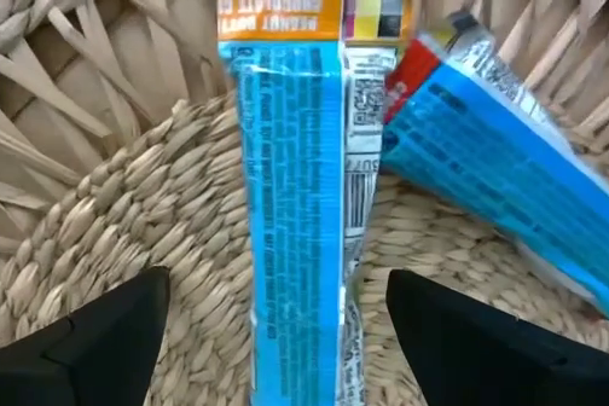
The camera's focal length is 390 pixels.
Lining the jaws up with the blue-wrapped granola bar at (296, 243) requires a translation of 0.2 cm to the right and 1.5 cm up.
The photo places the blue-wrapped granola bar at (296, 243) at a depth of 10.3 cm.
